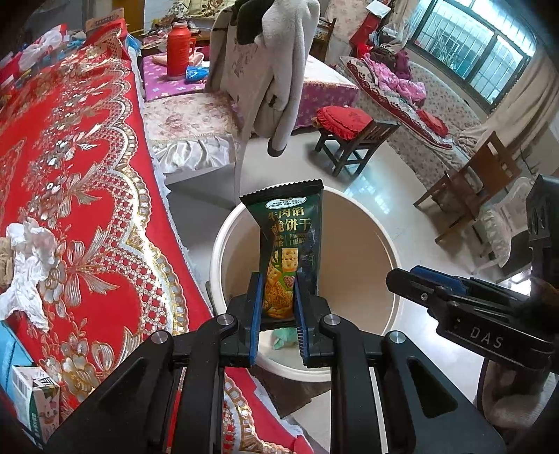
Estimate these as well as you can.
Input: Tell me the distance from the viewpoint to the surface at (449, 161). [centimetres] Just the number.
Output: 132.9
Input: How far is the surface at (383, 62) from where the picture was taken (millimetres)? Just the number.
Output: 1592
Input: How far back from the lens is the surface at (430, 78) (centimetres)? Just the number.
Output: 154.0
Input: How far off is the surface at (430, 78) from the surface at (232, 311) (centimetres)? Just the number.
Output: 292.4
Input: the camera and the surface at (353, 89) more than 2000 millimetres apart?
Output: no
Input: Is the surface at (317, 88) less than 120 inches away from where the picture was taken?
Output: yes
